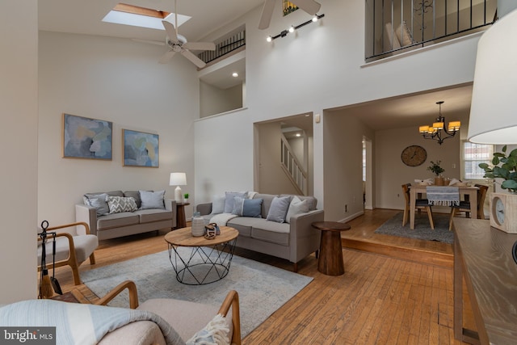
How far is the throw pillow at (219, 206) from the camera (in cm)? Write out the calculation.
Endpoints: (219, 195), (217, 213)
True span ≈ 33.3 cm
Span in pixels = √((219 − 217)² + (213 − 195)²) = 18 px
Focal length ≈ 230 px
Depth = focal length × true span / span in pixels = 230 × 33.3 / 18 = 425.5 cm
